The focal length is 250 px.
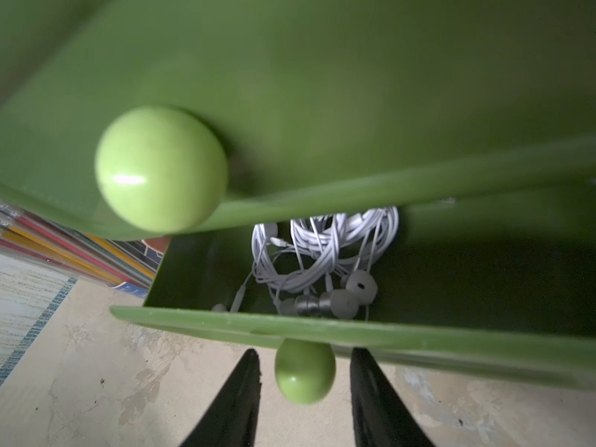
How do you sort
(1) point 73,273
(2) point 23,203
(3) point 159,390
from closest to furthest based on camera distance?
(2) point 23,203 → (1) point 73,273 → (3) point 159,390

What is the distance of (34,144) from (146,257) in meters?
0.247

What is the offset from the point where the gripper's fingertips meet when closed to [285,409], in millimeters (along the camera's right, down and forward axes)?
(-14, 91, 110)

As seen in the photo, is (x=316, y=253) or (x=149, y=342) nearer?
(x=316, y=253)

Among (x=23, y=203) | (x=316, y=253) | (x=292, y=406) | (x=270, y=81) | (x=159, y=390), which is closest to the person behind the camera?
(x=270, y=81)

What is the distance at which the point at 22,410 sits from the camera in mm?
375

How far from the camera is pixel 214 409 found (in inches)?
2.65

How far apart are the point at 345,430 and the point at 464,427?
76 mm

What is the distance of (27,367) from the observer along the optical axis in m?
0.426

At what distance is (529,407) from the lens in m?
0.142

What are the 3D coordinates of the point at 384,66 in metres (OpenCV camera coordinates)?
(0.014, -0.023, 0.038)

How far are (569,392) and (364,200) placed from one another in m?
0.180

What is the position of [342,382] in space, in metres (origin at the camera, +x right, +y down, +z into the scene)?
(0.035, 0.115, 0.194)

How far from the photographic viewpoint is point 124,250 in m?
0.266

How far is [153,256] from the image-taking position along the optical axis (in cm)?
28.9

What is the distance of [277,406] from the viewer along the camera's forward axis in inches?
8.27

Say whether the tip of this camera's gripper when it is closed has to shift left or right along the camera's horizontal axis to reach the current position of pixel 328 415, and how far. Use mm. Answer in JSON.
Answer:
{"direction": "right", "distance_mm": 20}

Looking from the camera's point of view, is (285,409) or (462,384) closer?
(462,384)

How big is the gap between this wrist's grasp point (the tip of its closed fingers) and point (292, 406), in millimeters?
141

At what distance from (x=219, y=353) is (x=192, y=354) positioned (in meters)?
0.038

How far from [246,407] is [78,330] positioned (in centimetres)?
47.7

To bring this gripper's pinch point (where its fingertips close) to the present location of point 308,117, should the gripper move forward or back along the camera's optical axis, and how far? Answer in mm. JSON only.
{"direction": "back", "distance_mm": 48}

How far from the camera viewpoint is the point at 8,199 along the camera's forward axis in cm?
8.9

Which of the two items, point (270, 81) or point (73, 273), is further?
point (73, 273)

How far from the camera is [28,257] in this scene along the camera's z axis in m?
0.222

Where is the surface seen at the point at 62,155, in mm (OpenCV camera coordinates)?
(-61, -16, 66)

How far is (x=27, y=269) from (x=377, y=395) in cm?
66.7
